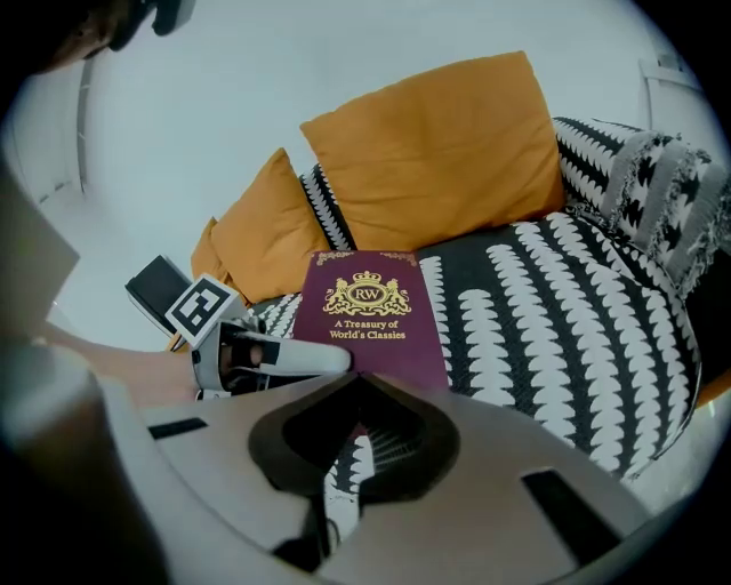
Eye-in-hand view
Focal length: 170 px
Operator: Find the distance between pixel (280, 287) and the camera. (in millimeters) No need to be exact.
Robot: ~514 millimeters
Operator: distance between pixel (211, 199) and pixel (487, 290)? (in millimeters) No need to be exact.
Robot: ~1035 millimeters
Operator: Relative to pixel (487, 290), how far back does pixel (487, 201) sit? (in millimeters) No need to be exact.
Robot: ~41 millimeters
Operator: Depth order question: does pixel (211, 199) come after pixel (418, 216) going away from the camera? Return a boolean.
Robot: true
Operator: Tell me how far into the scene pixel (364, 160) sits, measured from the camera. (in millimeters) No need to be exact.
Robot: ~283 millimeters
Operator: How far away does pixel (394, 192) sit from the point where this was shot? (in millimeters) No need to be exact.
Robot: ~304 millimeters
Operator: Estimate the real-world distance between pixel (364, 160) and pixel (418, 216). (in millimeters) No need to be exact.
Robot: ~151 millimeters
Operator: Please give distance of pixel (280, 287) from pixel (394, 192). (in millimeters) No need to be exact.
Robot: ~424 millimeters
